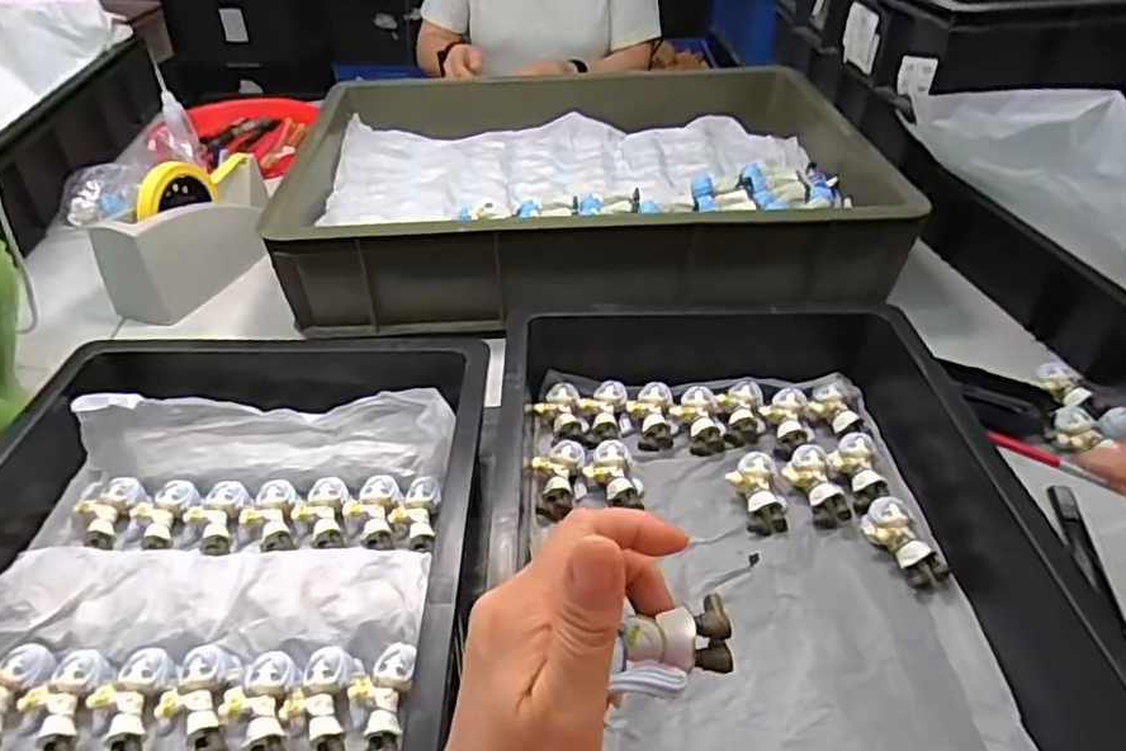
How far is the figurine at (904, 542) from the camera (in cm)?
47.4
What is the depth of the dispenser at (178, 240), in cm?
73.0
